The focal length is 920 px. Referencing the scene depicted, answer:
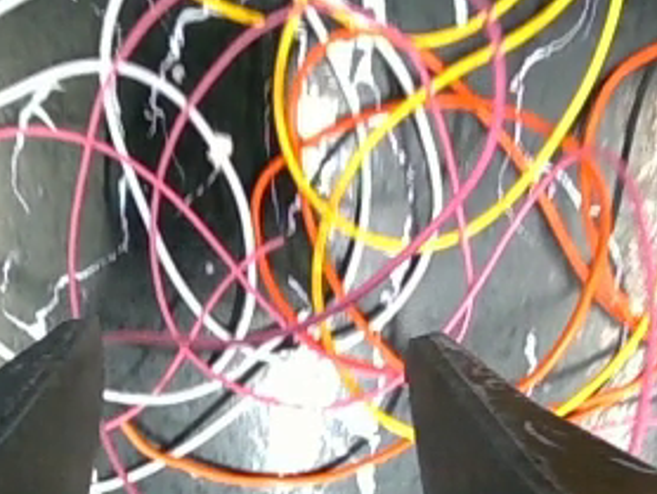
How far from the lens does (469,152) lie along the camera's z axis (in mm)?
205

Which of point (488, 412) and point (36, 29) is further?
point (36, 29)

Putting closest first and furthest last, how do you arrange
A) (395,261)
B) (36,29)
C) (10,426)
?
(10,426) < (36,29) < (395,261)

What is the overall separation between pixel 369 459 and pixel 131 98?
100mm

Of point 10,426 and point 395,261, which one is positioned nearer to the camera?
point 10,426

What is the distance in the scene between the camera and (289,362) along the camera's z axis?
0.687ft

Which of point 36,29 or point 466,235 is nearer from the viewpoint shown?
point 36,29

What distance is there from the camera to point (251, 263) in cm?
20.2

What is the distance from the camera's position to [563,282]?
21.7cm

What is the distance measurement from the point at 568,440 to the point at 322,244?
0.341 ft

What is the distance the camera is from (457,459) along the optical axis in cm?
11.5

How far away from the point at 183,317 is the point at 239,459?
1.46 inches

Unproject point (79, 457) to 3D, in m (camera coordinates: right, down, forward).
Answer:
(-0.041, 0.034, 0.148)

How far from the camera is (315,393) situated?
21.3 cm

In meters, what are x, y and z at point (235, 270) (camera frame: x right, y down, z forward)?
(-0.021, 0.005, 0.202)

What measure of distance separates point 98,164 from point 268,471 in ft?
0.27

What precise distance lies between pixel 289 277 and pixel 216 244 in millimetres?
18

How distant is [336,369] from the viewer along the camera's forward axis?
212mm

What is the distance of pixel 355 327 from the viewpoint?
210mm

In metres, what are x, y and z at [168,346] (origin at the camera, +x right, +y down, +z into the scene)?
(-0.036, 0.022, 0.204)

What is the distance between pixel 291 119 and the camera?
0.642ft

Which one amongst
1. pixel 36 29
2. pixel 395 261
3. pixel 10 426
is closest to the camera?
pixel 10 426
